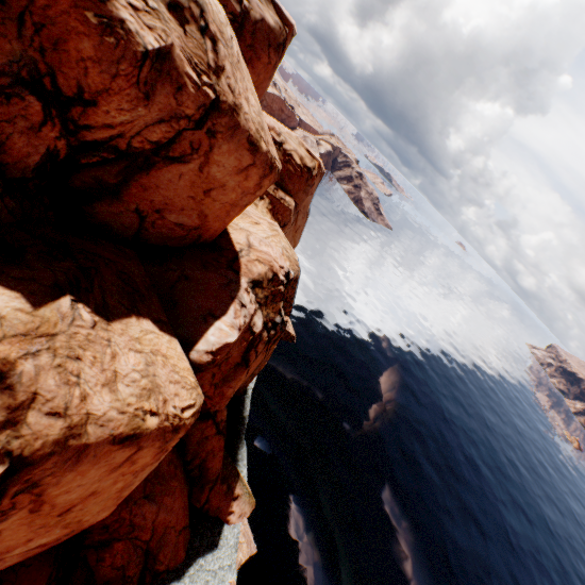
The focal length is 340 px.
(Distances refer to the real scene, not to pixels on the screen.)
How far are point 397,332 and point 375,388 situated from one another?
25261mm

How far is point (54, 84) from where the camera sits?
11.4m

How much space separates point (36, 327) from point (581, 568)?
94069 millimetres

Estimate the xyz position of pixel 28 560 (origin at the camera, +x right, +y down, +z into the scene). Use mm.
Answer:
(-12017, 12167, 16127)

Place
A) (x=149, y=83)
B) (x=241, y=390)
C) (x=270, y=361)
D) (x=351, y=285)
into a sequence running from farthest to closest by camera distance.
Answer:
1. (x=351, y=285)
2. (x=270, y=361)
3. (x=241, y=390)
4. (x=149, y=83)

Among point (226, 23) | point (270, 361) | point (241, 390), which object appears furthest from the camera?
point (270, 361)

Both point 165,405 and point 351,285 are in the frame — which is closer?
point 165,405

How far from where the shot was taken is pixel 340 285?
73.8m

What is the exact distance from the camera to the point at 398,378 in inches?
2504

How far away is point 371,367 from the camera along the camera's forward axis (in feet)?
195

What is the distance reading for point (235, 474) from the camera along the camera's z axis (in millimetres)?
28822

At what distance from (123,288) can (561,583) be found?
260 ft

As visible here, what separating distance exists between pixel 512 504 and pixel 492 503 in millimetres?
7801

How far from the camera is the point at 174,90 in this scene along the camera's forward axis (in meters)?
13.9

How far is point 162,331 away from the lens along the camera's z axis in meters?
16.7

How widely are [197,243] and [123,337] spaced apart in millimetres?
10661

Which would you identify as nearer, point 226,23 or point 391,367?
point 226,23

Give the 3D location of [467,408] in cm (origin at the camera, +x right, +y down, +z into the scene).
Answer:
(3922, 2594, 7607)

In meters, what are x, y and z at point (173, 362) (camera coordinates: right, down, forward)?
(-5.63, 3.30, 16.46)

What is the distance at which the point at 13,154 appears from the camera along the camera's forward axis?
11.9 meters

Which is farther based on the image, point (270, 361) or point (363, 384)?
point (363, 384)

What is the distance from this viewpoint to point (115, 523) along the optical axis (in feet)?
59.6

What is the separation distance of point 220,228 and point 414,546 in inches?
1633
